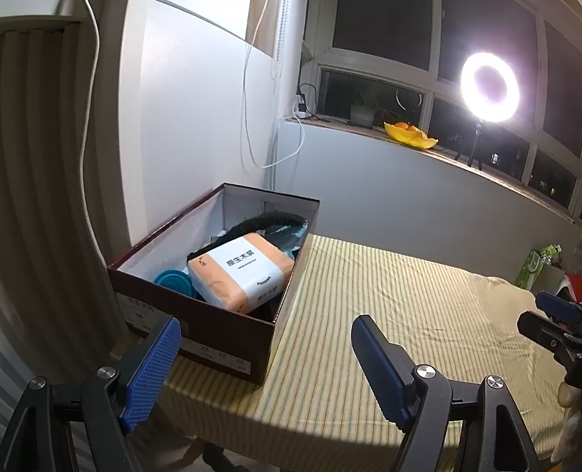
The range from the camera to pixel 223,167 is 50.1 cm.
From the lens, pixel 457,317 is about 37.6 cm away.
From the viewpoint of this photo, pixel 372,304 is 38.7 cm away.
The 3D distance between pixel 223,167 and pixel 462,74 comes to 91.8 cm.
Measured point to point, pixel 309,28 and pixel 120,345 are 160.4 cm apart.
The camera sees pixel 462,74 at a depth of 68.6 cm.
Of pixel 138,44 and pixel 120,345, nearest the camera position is pixel 138,44.
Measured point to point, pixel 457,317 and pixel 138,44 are 57.9 cm apart.
